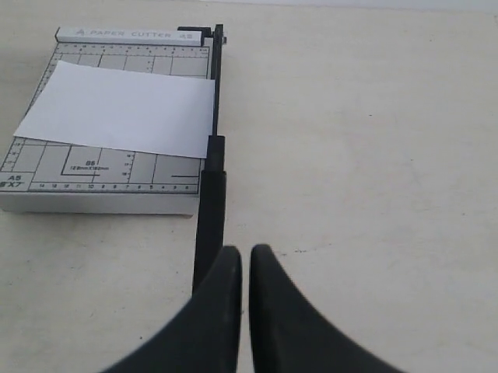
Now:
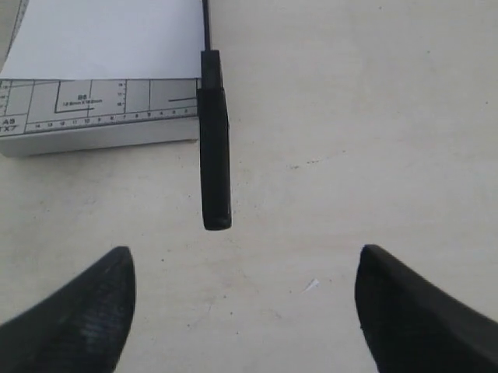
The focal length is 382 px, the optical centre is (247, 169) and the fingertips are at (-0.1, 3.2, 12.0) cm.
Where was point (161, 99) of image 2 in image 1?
[165, 173]
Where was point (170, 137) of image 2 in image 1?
[167, 211]
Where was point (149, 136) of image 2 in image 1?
[147, 207]
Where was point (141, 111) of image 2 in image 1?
[144, 183]
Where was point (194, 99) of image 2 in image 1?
[196, 178]
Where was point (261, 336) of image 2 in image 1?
out of view
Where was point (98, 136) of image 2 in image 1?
[98, 202]
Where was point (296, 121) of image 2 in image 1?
[287, 209]
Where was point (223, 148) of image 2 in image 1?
[220, 229]
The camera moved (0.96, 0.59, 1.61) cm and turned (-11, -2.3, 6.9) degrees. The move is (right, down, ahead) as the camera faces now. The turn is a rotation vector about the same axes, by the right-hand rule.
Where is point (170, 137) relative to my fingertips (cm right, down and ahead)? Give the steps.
Match in image 1: (167, 211)
Lens distortion: small, but the shift is too small to rely on once the turn is undone
Depth by eye ~ 33.2 cm
Right of the camera = (x - centre x) * depth / focal length = (170 - 247) * 33.2 / 382 = -6.7 cm
Down from the camera = (y - centre y) * depth / focal length = (137 - 169) * 33.2 / 382 = -2.8 cm
From the fingertips = (right, down, depth) - fingertips = (-6.7, -2.8, 33.2) - (-0.1, 3.2, 12.0) = (-6.6, -6.0, 21.2) cm
Between the fingers? no
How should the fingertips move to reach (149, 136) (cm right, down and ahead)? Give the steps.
Match in image 1: (147, 207)
Lens distortion: small
With the camera's turn undone = (147, 207) rotated by (11, 2.3, -6.9) degrees = (164, 144)
Parallax in x = 164 - 149 = 15 px
Pixels from centre = 164 - 247 = -83 px
Depth = (focal length * move right - pixels from centre * move ahead) / parallax = (382 * 0.96 - (-83) * 1.61) / 15 = (366.72 - (-133.63)) / 15 = 500.35 / 15 = 33.4 cm
Right of the camera = (x - centre x) * depth / focal length = (149 - 247) * 33.4 / 382 = -8.6 cm
Down from the camera = (y - centre y) * depth / focal length = (136 - 169) * 33.4 / 382 = -2.9 cm
From the fingertips = (right, down, depth) - fingertips = (-8.6, -2.9, 33.4) - (-0.1, 3.2, 12.0) = (-8.5, -6.1, 21.4) cm
Between the fingers? no
